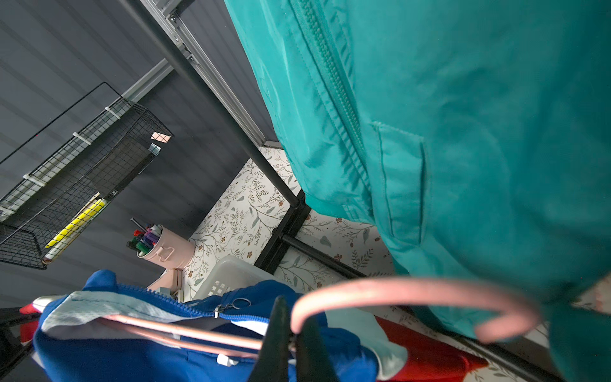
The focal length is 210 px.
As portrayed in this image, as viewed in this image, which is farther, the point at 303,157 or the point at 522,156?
the point at 303,157

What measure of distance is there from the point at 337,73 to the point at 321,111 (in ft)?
0.099

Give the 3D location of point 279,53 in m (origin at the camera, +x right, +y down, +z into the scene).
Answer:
(-0.013, -0.102, 0.175)

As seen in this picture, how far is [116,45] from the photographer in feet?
1.774

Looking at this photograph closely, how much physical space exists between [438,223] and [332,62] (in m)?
0.115

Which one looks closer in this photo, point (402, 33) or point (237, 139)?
point (402, 33)

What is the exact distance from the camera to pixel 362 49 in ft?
0.258

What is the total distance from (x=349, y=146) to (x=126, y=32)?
0.691m

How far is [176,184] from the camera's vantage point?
0.704 metres

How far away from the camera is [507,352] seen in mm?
243

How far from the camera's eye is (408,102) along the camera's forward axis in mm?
82

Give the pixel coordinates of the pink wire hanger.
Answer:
(413,287)

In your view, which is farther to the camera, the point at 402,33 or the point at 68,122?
the point at 68,122

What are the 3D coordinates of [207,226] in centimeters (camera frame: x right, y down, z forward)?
(-29.1, 11.9, 70.1)

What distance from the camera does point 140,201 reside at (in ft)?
2.115

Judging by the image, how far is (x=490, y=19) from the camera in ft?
0.170

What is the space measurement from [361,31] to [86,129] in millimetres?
695

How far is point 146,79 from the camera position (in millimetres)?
583
